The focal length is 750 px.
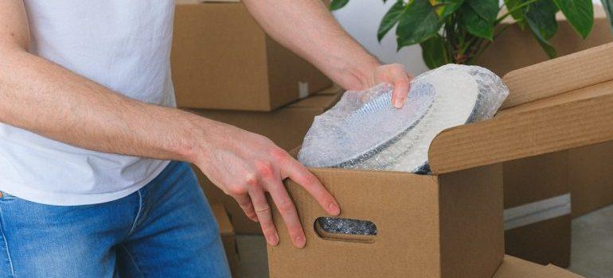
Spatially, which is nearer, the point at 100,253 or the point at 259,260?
the point at 100,253

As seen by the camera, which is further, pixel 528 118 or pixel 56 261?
pixel 56 261

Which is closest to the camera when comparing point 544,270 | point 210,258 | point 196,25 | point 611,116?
point 611,116

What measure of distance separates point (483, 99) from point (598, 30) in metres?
1.75

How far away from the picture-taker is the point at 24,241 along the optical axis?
1012mm

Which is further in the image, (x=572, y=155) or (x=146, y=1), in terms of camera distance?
(x=572, y=155)

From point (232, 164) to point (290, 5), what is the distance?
0.47m

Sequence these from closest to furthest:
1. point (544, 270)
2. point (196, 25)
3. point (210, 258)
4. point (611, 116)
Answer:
point (611, 116) < point (544, 270) < point (210, 258) < point (196, 25)

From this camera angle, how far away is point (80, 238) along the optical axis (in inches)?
41.1

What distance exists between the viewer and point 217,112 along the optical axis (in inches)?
95.7

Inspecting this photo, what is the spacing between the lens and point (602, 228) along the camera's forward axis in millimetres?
2541

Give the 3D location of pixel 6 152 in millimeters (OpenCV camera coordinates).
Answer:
(-413, 19, 1034)

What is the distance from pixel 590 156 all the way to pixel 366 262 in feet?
6.27

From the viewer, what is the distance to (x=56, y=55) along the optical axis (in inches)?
40.4

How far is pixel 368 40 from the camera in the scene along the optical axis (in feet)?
9.66

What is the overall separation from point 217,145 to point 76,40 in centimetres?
31

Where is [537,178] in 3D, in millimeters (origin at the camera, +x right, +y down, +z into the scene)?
(662, 113, 2146)

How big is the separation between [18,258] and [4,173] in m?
0.12

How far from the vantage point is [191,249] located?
1.21m

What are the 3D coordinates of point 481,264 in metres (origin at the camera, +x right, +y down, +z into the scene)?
(0.21, 0.15, 0.89)

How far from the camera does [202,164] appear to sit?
0.86 metres

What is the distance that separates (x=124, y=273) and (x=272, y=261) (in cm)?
46

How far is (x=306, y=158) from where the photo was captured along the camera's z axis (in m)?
0.88
